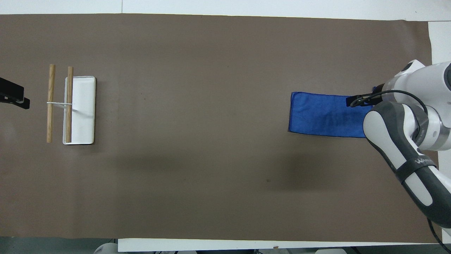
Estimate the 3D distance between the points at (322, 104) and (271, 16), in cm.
37.7
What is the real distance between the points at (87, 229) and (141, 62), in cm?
60.5
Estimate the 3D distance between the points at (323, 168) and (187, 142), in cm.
48.8
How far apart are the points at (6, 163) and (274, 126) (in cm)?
94.5
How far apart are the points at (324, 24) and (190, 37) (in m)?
0.493
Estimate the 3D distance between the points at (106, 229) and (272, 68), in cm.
80.4
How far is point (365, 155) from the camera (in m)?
0.844
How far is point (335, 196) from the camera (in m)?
0.833
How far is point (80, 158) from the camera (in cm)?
83.8
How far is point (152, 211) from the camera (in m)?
0.821
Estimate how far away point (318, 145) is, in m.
0.846
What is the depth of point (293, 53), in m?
0.877
